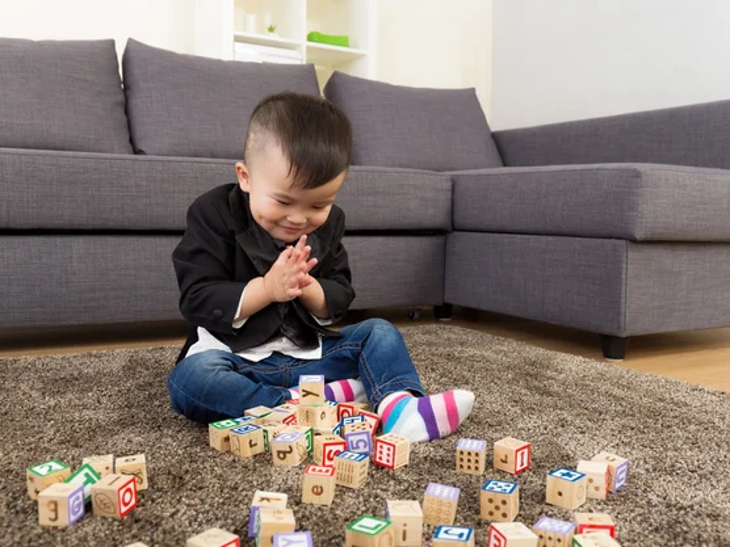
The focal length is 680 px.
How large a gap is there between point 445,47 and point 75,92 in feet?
8.03

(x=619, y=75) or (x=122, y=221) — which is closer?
(x=122, y=221)

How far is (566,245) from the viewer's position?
6.21 feet

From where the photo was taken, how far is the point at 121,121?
2420 millimetres

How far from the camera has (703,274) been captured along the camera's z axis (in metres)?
1.88

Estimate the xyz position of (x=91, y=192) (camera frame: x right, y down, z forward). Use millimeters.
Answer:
(-732, -218, 1828)

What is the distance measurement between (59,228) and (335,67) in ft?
7.28

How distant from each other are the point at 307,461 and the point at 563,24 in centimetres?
326

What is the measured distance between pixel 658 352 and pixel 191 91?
5.97 feet

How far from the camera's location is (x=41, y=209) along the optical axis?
5.83ft

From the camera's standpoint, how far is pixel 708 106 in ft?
7.73

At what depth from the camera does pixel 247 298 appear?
1.13 metres

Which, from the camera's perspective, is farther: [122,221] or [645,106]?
[645,106]

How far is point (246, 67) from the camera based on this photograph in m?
2.67

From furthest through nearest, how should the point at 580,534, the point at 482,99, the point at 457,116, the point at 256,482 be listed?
the point at 482,99
the point at 457,116
the point at 256,482
the point at 580,534

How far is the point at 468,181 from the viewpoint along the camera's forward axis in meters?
2.32

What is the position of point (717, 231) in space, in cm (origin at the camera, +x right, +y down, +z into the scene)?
(95, -11, 183)

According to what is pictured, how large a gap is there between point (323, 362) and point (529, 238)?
0.99 metres

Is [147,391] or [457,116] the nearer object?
[147,391]

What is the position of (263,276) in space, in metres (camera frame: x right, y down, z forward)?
(-0.18, 0.00, 1.18)

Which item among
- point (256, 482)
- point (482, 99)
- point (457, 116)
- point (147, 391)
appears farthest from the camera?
point (482, 99)

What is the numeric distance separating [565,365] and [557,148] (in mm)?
1524

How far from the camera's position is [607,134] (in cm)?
270
